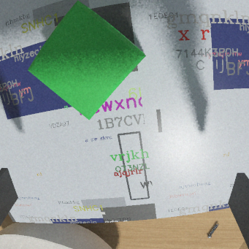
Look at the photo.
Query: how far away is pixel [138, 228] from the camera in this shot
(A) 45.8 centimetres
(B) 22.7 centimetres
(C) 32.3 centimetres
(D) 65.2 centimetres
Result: (B) 22.7 centimetres
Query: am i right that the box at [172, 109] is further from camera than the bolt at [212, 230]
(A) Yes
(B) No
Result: (B) No
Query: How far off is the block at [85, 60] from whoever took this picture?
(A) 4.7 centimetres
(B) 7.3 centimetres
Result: (B) 7.3 centimetres
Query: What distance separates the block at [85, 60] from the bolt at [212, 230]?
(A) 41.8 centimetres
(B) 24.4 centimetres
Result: (B) 24.4 centimetres
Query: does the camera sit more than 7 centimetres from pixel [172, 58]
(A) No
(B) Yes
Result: (B) Yes
